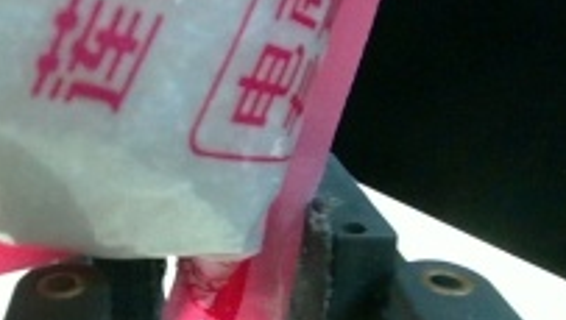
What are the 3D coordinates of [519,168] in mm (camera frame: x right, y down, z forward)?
(104, 4, 298)

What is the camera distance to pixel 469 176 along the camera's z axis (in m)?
0.303

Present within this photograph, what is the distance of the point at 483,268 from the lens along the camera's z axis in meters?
0.268

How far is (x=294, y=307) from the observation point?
0.089 m

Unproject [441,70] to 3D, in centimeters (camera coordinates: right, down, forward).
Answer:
(7.1, -4.1, 29.7)

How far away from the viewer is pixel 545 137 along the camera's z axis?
29.3 cm

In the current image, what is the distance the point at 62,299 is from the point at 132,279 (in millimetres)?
10

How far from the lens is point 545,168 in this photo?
295mm

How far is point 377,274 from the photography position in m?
0.080

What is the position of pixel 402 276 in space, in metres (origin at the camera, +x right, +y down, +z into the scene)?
(0.014, 0.014, 0.076)

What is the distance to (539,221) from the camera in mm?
300

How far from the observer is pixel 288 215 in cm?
8.4

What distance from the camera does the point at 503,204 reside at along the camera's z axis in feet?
0.990
